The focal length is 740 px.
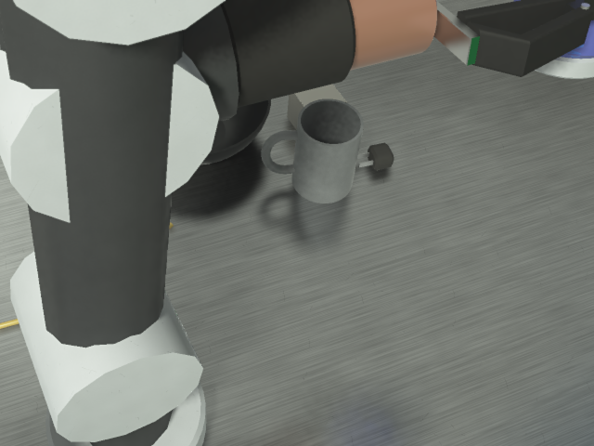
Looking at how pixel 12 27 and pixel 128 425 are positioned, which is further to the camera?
pixel 128 425

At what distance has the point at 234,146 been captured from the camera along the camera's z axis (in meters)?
0.786

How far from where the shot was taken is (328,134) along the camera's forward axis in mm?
826

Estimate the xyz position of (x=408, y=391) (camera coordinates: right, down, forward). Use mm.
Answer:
(104, 157, 691)

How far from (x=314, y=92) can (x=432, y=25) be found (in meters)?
0.451

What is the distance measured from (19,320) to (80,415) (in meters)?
0.087

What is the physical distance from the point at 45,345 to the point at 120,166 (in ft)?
0.608

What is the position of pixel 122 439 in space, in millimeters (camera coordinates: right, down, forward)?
(-136, 169, 576)

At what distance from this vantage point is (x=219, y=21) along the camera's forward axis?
0.358 metres

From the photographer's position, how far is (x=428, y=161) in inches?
34.23

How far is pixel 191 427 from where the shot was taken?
0.619 m

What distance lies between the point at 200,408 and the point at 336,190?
28.9 centimetres

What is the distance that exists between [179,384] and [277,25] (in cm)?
25.9

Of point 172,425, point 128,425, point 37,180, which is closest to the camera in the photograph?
point 37,180

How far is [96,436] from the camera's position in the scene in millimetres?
506

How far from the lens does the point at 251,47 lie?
36.9cm

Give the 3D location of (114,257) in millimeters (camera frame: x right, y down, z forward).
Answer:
(-97, 19, 393)

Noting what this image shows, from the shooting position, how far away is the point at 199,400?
0.634 m

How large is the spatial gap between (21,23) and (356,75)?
0.697 m

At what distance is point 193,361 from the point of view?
0.492 m

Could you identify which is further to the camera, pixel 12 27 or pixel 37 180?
pixel 37 180

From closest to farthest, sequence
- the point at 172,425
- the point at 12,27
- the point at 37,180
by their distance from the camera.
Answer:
the point at 12,27 < the point at 37,180 < the point at 172,425
